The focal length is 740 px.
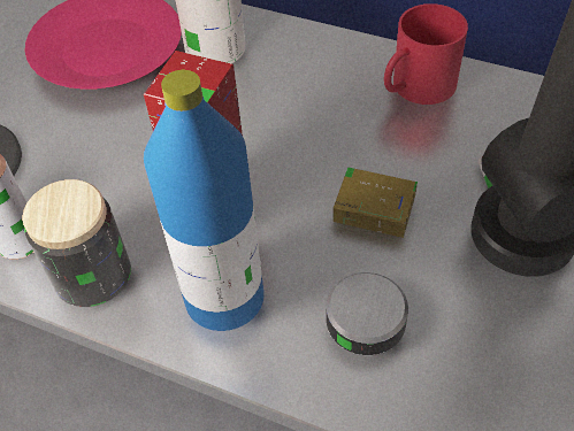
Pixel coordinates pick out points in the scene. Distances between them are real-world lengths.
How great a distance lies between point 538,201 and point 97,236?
1.439ft

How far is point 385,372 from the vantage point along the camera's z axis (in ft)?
2.461

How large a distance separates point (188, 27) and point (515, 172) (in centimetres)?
49.3

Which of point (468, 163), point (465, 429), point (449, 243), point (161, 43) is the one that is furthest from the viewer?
point (161, 43)

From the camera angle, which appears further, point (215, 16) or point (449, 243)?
point (215, 16)

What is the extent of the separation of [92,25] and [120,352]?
0.557 meters

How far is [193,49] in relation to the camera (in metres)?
1.028

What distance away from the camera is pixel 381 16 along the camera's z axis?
1486mm

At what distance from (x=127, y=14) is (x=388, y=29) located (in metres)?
0.592

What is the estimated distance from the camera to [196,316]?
782 millimetres

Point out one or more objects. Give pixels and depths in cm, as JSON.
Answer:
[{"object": "jar", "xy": [77, 243], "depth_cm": 72.7}, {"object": "can", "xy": [366, 313], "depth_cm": 75.4}, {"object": "plate", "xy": [102, 39], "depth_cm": 109.4}, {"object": "mug", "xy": [427, 63], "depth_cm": 93.4}]

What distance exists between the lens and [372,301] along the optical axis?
762mm

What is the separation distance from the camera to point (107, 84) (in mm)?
1008

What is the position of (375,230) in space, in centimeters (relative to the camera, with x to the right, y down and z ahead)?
(10.3, 1.7, 85.9)

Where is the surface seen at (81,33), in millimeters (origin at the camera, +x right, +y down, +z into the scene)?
(-307, -271, 1104)

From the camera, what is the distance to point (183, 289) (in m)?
0.751

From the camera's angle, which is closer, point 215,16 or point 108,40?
point 215,16

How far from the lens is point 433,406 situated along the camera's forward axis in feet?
2.382
